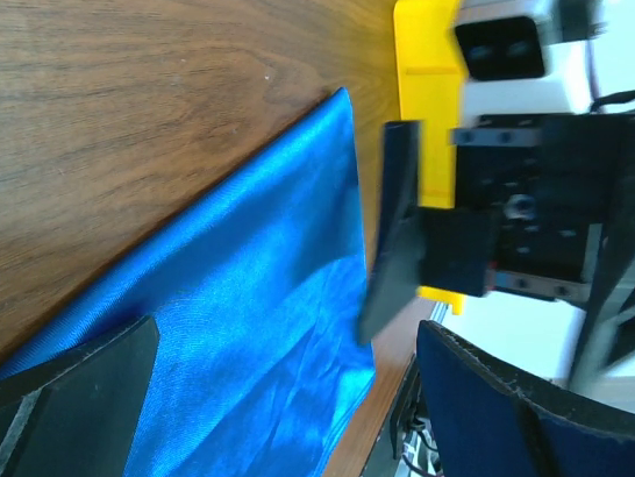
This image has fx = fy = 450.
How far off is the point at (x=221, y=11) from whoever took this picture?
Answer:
Relative to the camera, the point at (x=221, y=11) sits at a depth of 17 cm.
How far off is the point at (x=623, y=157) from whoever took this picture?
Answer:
Relative to the camera, the point at (x=623, y=157) sits at a depth of 20 cm.
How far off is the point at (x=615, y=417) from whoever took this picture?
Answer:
Relative to the camera, the point at (x=615, y=417) sits at a depth of 7 cm.
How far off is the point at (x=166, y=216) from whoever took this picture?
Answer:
Relative to the camera, the point at (x=166, y=216) sits at a depth of 16 cm.
